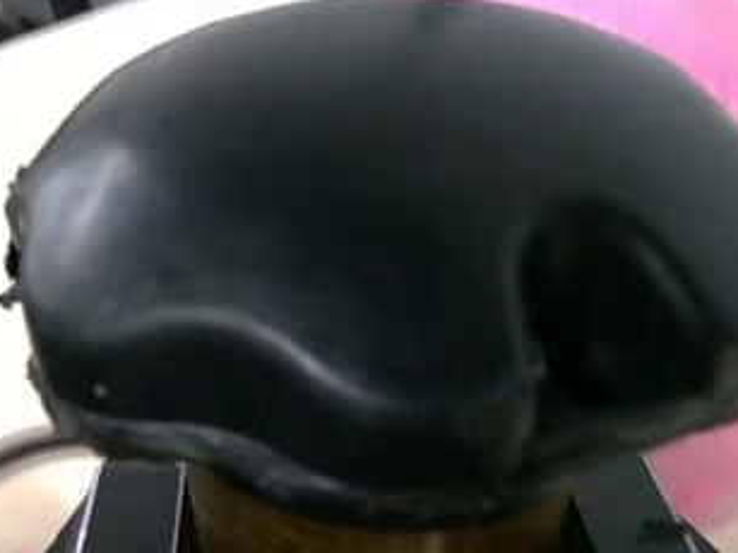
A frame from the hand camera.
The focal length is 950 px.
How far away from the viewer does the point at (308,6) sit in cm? The camera is 6.4 cm from the point at (308,6).
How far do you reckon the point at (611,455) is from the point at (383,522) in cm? I get 1.4 cm.
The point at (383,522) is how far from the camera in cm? Roughly 5.3 cm from the viewpoint.
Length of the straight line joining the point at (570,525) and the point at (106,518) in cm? About 3.5 cm.
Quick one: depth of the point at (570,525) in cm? 7.0 cm from the camera.
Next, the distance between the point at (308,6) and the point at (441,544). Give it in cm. Estimated: 3.6 cm.
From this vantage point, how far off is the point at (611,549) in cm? It's roughly 6.7 cm from the lens.
